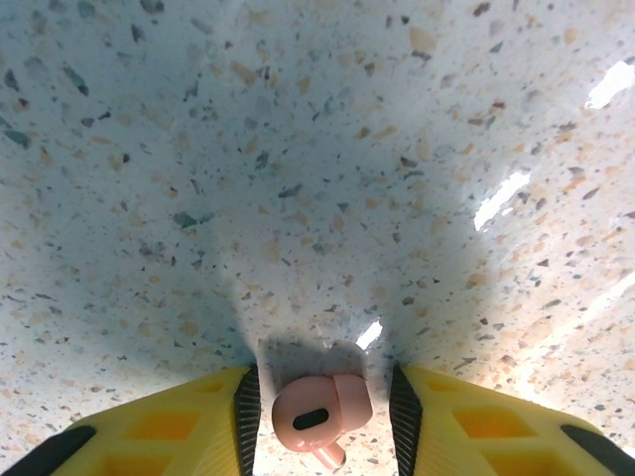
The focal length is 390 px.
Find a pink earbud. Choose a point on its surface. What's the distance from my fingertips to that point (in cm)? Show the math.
Where the fingertips would meet: at (324, 386), depth: about 9.3 cm
Pink earbud: at (316, 409), depth: about 8.4 cm
Ahead = object depth - fingertip depth = 8.4 - 9.3 = -0.9 cm
Right of the fingertips: about -0.2 cm
Down from the fingertips: about 0.1 cm
Distance = sqrt(ahead^2 + right^2 + down^2) = sqrt((-0.9)^2 + (-0.2)^2 + 0.1^2) = 0.9 cm
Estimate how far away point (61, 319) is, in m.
0.087
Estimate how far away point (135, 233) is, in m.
0.075
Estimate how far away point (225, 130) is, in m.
0.065
